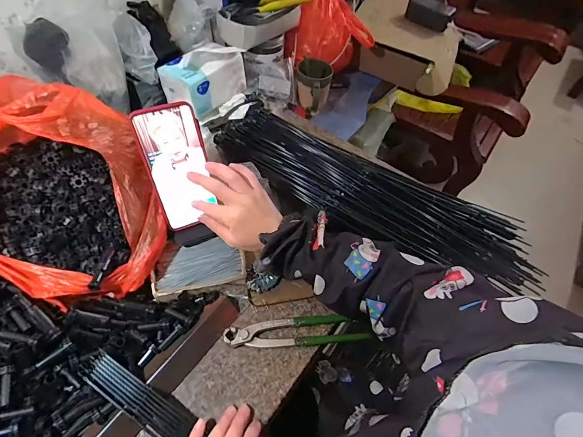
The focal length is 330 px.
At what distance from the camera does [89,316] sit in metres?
0.401

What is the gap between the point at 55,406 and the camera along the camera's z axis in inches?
14.97

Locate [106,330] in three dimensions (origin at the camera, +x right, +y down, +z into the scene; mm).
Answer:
(-234, 142, 420)

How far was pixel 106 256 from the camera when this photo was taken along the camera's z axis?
1.367ft

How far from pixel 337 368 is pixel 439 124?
1.324 meters

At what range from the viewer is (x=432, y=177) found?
5.164ft

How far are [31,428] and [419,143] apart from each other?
1.598 metres

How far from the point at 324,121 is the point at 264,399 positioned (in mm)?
634

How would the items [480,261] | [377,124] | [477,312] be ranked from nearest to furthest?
[477,312] < [480,261] < [377,124]

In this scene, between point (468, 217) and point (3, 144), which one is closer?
point (3, 144)

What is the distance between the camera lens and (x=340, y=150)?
0.623m

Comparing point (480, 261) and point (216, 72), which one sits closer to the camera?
point (480, 261)

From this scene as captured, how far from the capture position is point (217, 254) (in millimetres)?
487

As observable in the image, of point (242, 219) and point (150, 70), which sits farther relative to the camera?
point (150, 70)

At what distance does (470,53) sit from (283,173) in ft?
5.252

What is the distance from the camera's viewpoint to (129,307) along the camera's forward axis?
42.8 cm

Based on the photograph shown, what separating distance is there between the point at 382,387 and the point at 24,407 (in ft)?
1.669

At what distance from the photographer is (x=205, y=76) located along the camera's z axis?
618 millimetres

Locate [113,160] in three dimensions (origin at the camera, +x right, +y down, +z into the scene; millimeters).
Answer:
(-222, -73, 414)

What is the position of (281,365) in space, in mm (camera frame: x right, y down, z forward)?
(-14, 195, 440)

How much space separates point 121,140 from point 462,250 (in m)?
0.513

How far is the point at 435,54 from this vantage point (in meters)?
1.054

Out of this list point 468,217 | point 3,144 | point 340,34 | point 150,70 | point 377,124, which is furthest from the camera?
point 377,124
